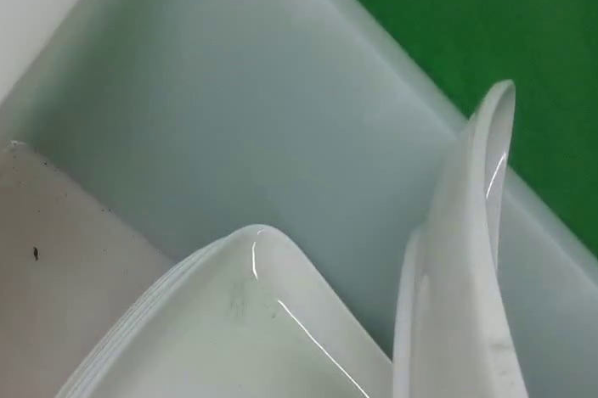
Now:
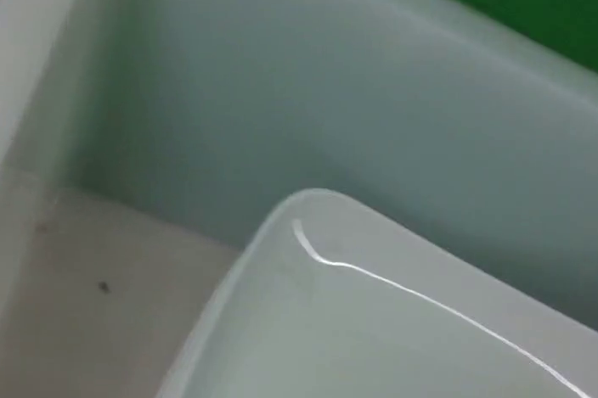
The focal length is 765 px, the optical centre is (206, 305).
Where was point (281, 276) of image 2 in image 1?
[220, 292]
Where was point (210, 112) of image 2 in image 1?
[194, 115]
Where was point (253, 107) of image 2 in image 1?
[238, 123]
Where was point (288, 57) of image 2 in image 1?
[290, 86]
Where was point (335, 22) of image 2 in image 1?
[345, 68]
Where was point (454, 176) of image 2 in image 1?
[394, 249]
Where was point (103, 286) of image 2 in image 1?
[35, 252]
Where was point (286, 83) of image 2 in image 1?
[278, 111]
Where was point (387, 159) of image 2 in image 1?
[342, 213]
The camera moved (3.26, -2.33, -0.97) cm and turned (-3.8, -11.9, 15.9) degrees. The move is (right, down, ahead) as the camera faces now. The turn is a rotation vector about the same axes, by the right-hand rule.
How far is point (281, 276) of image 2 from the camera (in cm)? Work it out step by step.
Same point in image 1: (220, 292)
Lens distortion: small
With the camera's turn undone = (220, 292) rotated by (3.8, 11.9, -15.9) degrees = (369, 215)
Disparity in x = 369 − 281 = 88 px
Pixels from centre = 369 − 206 = 163 px
Depth = (focal length × move right − pixels from centre × move ahead) / disparity = (765 × 3.26 − 163 × (-0.97)) / 88 = (2493.9 − (-158.11)) / 88 = 2652.01 / 88 = 30.1 cm
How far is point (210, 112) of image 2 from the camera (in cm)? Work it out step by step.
Same point in image 1: (194, 115)
Lens distortion: small
With the camera's turn undone = (194, 115) rotated by (3.8, 11.9, -15.9) degrees = (293, 47)
Disparity in x = 293 − 210 = 83 px
Pixels from centre = 293 − 206 = 87 px
Depth = (focal length × move right − pixels from centre × move ahead) / disparity = (765 × 3.26 − 87 × (-0.97)) / 83 = (2493.9 − (-84.39)) / 83 = 2578.29 / 83 = 31.1 cm
